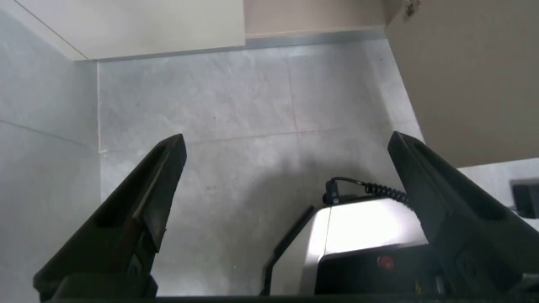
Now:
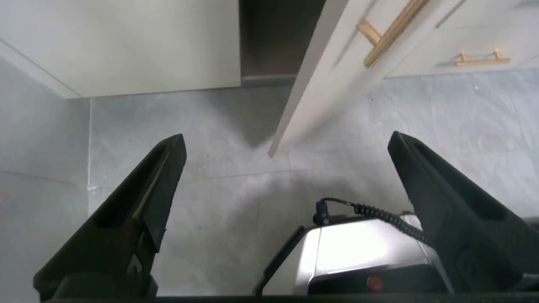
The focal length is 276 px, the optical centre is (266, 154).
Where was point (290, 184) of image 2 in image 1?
[297, 146]
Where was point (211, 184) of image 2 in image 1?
[219, 146]
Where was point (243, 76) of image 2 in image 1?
[248, 35]
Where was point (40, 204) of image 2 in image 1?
[55, 161]
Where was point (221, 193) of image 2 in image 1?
[229, 154]
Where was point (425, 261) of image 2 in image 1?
hidden
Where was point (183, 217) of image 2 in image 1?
[192, 178]
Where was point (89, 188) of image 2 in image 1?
[100, 151]
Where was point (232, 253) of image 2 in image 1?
[241, 213]
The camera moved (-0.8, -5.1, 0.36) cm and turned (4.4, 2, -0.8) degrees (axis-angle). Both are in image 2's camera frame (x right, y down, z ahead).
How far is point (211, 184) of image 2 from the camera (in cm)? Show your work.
In image 1: (219, 146)
Lens distortion: small
With the camera's turn undone = (219, 146) rotated by (-4.4, -2, 0.8) degrees = (209, 166)
Shift in y = 166 - 184 = -18 px
Pixels from centre = 166 - 154 = 12 px
Depth = (focal length * move down - pixels from centre * move ahead) / shift = (276 * (-5.1) - 12 * 0.36) / (-18) = (-1407.6 - 4.32) / (-18) = -1411.92 / (-18) = 78.4 cm
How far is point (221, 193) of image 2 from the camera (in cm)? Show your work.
In image 1: (229, 154)
Lens distortion: small
With the camera's turn undone = (229, 154) rotated by (-4.4, -2, 0.8) degrees = (219, 175)
Shift in y = 175 - 193 = -18 px
Pixels from centre = 175 - 154 = 21 px
Depth = (focal length * move down - pixels from centre * move ahead) / shift = (276 * (-5.1) - 21 * 0.36) / (-18) = (-1407.6 - 7.56) / (-18) = -1415.16 / (-18) = 78.6 cm
